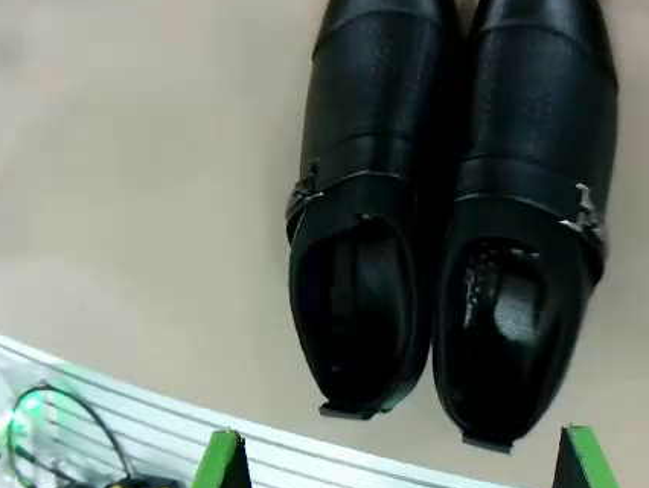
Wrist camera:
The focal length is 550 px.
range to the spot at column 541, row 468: 32.2 cm
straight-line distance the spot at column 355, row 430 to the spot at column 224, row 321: 11.9 cm
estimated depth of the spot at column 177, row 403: 59.0 cm
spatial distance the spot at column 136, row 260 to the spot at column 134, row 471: 38.1 cm
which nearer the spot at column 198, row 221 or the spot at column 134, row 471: the spot at column 198, row 221
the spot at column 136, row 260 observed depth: 39.9 cm
